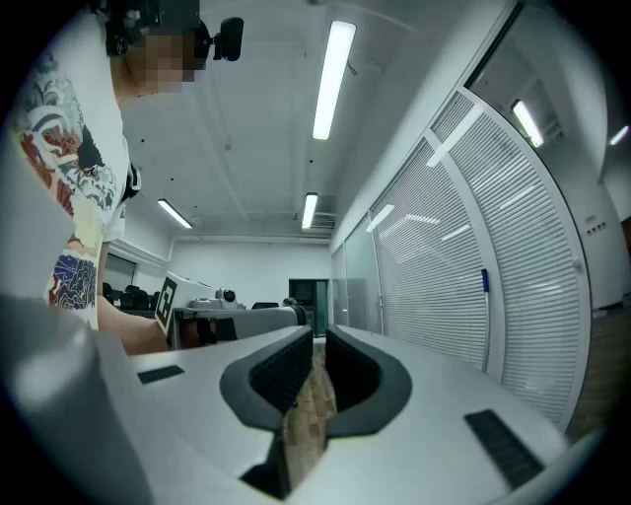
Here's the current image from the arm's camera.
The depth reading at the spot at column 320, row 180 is 3.37 metres.
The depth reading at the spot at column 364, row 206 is 2.41 metres.
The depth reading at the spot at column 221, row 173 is 2.70 metres.
